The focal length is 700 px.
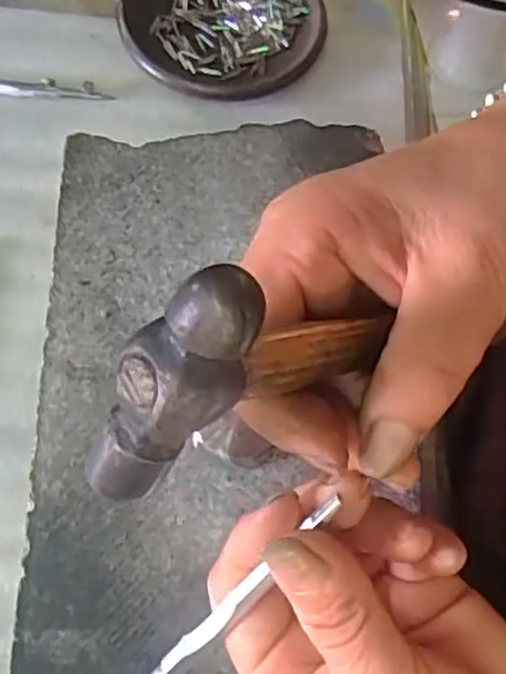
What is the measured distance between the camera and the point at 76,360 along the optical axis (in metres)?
0.278

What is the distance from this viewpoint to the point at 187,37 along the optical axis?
1.346 feet

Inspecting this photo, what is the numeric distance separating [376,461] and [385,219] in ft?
0.203

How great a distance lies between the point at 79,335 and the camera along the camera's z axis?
0.281 meters

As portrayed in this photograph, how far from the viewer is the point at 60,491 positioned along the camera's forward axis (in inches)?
10.17

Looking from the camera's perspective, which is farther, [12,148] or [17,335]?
[12,148]

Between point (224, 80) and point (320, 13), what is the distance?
7.1 cm

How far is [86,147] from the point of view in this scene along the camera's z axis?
1.036ft

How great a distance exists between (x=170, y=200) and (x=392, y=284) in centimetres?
15.2

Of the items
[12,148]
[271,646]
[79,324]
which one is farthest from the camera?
[12,148]

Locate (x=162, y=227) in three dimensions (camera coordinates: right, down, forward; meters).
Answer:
(-0.039, -0.047, 0.305)

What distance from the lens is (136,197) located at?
30.9 cm

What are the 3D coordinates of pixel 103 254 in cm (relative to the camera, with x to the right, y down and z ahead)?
(-6.3, -3.4, 29.7)

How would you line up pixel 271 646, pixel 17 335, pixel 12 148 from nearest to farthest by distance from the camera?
pixel 271 646, pixel 17 335, pixel 12 148

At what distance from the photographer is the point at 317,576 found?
0.582 ft

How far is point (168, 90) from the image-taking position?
1.268ft

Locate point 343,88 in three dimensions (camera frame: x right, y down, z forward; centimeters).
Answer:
(5.0, -13.9, 40.6)

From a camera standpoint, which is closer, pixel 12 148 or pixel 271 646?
pixel 271 646

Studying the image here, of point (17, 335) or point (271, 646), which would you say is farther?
point (17, 335)

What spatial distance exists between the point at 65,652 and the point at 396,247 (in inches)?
6.95

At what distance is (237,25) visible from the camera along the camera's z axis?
415 millimetres

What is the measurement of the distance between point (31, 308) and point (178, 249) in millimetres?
93

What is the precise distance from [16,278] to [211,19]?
0.634 ft
